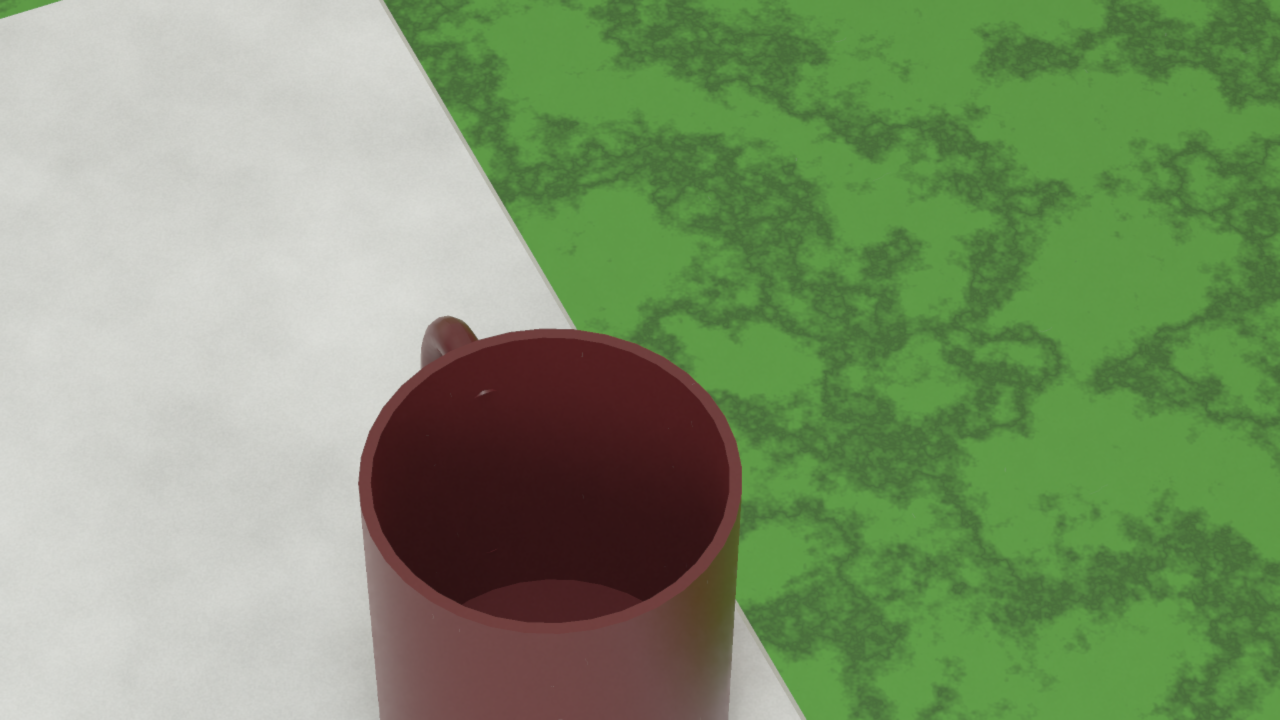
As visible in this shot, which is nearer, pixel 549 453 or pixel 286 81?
pixel 549 453

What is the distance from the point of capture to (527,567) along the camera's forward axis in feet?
2.850

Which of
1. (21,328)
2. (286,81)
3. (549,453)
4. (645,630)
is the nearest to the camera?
(645,630)

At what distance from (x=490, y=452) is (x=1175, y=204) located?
117.2 centimetres

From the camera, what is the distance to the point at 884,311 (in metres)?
1.877

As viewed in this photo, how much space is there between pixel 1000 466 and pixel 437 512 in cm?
100.9

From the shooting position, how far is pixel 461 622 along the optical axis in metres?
0.743

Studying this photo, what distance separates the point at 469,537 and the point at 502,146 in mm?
1124

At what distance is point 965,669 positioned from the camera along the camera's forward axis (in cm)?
171.9

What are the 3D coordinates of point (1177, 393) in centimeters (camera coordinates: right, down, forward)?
(30.8, 1.9, 184.1)

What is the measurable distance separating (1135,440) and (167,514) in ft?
3.327

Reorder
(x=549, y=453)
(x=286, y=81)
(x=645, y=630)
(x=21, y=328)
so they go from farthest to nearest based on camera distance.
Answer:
(x=286, y=81) → (x=21, y=328) → (x=549, y=453) → (x=645, y=630)

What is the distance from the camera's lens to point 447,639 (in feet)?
2.468

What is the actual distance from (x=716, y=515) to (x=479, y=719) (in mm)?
80

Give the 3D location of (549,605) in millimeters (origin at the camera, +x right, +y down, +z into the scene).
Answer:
(-24, 66, 869)

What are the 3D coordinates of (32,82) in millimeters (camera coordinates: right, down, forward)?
(-189, -86, 997)

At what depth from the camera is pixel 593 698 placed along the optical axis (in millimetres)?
762

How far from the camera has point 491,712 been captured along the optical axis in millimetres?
768

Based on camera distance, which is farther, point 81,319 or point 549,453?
point 81,319

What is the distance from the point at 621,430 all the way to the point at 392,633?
0.085 metres

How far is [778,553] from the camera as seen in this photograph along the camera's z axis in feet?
5.793

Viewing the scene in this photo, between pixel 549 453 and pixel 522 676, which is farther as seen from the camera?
pixel 549 453

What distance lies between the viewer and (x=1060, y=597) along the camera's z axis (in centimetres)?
174.9
